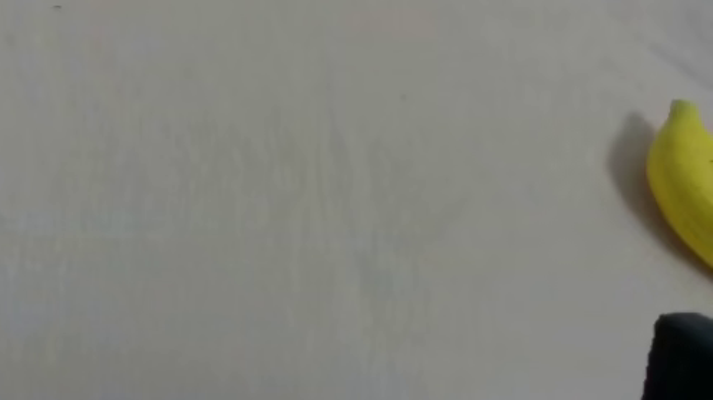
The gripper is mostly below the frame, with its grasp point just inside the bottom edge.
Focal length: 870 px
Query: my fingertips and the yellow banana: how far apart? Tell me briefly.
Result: 0.321 metres in a straight line.
